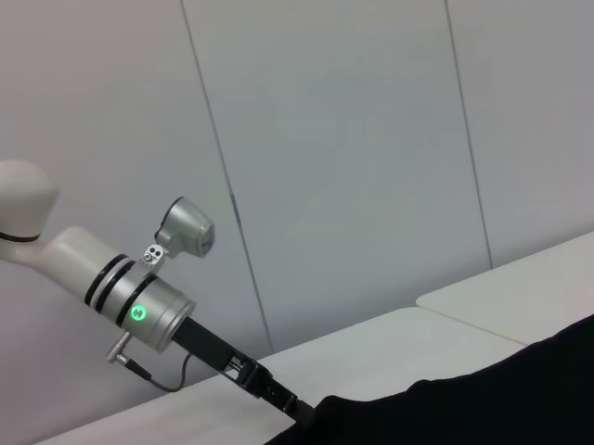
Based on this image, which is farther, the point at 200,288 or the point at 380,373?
the point at 200,288

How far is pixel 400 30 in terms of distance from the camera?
33.23 inches

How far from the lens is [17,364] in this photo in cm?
72.2

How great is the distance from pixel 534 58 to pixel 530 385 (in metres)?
0.591

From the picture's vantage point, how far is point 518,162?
36.82 inches

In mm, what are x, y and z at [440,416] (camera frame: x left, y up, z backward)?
(-125, -174, -513)

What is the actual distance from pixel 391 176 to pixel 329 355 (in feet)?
0.989

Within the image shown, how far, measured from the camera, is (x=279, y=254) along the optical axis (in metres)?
0.831

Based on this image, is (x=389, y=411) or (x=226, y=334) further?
(x=226, y=334)

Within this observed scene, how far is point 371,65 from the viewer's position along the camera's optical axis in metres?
0.838

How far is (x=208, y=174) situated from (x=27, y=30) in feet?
0.921

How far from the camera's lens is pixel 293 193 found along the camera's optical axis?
32.53 inches

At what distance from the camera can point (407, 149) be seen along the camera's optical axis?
0.873 meters

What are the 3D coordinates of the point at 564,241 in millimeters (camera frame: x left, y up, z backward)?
(-454, -29, -983)

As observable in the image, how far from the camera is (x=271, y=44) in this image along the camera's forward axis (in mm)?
790

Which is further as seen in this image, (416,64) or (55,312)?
(416,64)

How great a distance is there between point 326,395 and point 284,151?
0.358 metres

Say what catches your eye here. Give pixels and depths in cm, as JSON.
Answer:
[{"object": "pale wall", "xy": [372, 138], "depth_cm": 85.3}]
